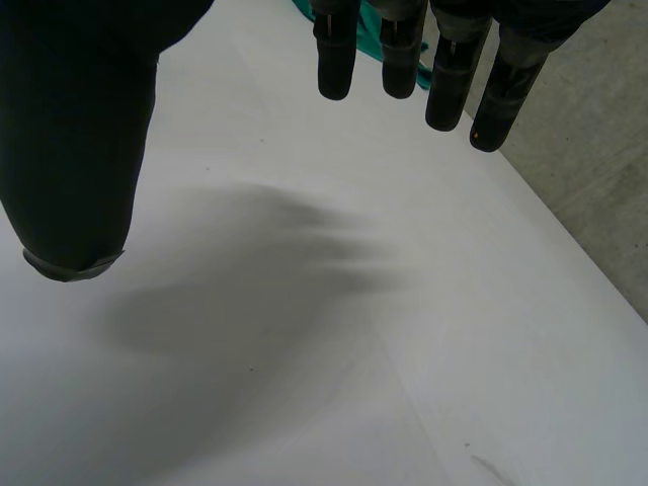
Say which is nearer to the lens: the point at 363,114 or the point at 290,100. The point at 290,100.
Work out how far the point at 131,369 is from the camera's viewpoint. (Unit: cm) 12.7cm.
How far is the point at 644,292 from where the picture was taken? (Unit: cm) 55.4cm.
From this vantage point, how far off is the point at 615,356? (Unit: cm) 38.3cm.
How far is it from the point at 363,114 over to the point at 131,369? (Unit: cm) 33.6cm.
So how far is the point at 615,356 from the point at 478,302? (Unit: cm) 20.7cm.
